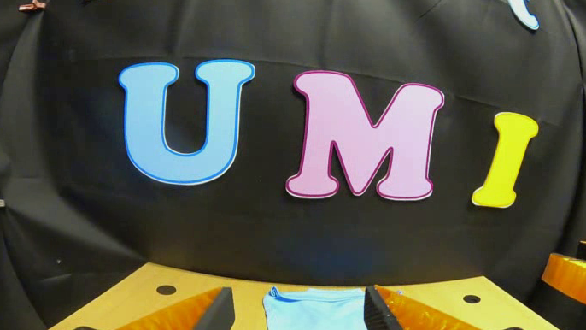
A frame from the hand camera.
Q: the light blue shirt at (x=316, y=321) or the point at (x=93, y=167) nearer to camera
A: the light blue shirt at (x=316, y=321)
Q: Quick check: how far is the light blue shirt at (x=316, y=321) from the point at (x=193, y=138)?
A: roughly 536 millimeters
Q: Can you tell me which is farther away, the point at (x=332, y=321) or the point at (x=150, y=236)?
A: the point at (x=150, y=236)
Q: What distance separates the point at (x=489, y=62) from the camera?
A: roughly 536 millimeters
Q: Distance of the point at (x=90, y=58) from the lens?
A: roughly 538 millimeters
